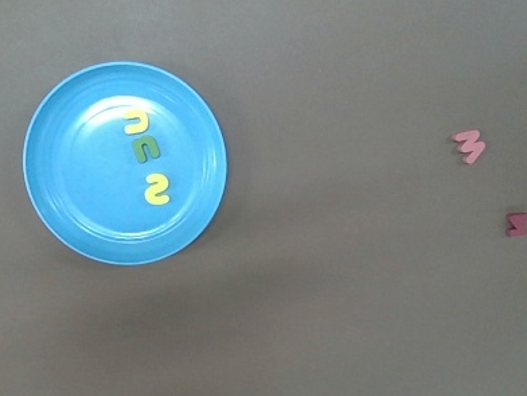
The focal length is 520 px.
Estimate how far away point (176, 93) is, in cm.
50.4
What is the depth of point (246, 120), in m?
0.53
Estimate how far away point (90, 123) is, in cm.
51.2
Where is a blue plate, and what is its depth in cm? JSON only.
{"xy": [125, 148], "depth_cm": 52.1}
